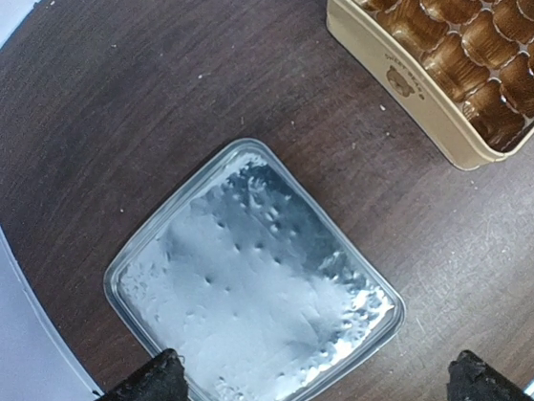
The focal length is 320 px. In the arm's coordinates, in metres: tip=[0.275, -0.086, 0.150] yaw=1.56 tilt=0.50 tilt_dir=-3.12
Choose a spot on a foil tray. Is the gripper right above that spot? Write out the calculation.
Foil tray: pixel (239, 278)
Spot straight below the gripper: (320, 292)
Offset right in the picture ≈ -0.061 m
Offset up in the picture ≈ 0.009 m
Picture right, in the arm's axes = (cos(yaw), sin(yaw)) = (cos(1.56), sin(1.56)) = (0.011, 1.000)
Picture up, in the arm's axes = (-sin(yaw), cos(yaw)) = (-1.000, 0.011)
Move = offset right × picture right + offset up × picture up = -0.061 × (0.011, 1.000) + 0.009 × (-1.000, 0.011) = (-0.010, -0.061) m
Goal = tip + move = (0.275, -0.086) + (-0.010, -0.061) = (0.265, -0.147) m
Distance to move = √((-0.010)² + (-0.061)²) = 0.062 m
Lined up (within 0.02 m)? 0.062 ≥ 0.02, so no
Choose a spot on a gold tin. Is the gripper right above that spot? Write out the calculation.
Gold tin: pixel (476, 49)
Spot straight below the gripper: (320, 292)
Offset right in the picture ≈ 0.126 m
Offset up in the picture ≈ 0.188 m
Picture right, in the arm's axes = (cos(yaw), sin(yaw)) = (cos(1.56), sin(1.56)) = (0.011, 1.000)
Picture up, in the arm's axes = (-sin(yaw), cos(yaw)) = (-1.000, 0.011)
Move = offset right × picture right + offset up × picture up = 0.126 × (0.011, 1.000) + 0.188 × (-1.000, 0.011) = (-0.187, 0.128) m
Goal = tip + move = (0.275, -0.086) + (-0.187, 0.128) = (0.088, 0.042) m
Distance to move = √((-0.187)² + 0.128²) = 0.227 m
Lined up (within 0.02 m)? 0.227 ≥ 0.02, so no
